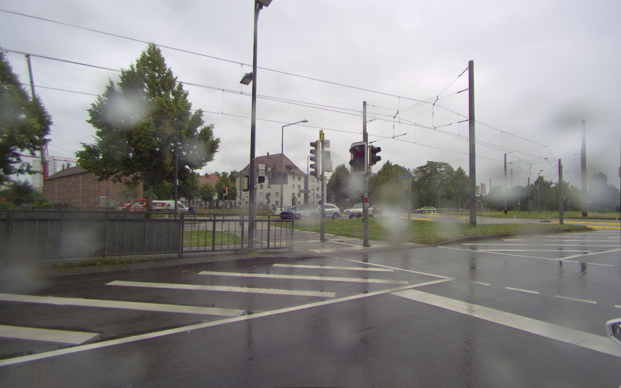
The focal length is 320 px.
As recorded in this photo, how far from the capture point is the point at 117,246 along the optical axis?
21.2ft

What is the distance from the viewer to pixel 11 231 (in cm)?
565

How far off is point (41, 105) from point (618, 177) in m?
45.2

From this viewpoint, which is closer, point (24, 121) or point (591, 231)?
point (591, 231)

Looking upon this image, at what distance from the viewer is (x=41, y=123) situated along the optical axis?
963 inches

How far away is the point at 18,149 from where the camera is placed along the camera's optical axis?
2443cm

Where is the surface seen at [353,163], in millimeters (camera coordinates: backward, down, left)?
(-10007, -999, -1261)

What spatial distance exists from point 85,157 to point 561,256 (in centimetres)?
3002

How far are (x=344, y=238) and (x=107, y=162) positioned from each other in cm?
2367

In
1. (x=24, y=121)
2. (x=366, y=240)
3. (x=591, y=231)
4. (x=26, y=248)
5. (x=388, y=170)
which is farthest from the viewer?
(x=388, y=170)

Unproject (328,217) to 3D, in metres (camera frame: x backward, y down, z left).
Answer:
(-24.71, 1.54, -1.22)

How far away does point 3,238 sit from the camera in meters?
5.54

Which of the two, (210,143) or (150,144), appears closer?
(150,144)

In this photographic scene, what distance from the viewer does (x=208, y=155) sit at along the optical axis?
30.4 m

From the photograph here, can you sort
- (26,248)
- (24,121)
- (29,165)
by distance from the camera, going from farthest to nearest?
1. (29,165)
2. (24,121)
3. (26,248)

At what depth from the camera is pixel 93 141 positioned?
25.9m

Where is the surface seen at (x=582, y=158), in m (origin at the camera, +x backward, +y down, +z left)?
(-29.23, -3.34, -24.69)

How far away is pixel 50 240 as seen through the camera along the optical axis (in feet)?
19.5

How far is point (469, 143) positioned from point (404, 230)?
20.9 ft

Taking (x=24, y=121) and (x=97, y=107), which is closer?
(x=24, y=121)

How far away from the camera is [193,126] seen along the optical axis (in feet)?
97.8

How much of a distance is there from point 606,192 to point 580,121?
60308 millimetres

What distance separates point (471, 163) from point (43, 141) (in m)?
31.3
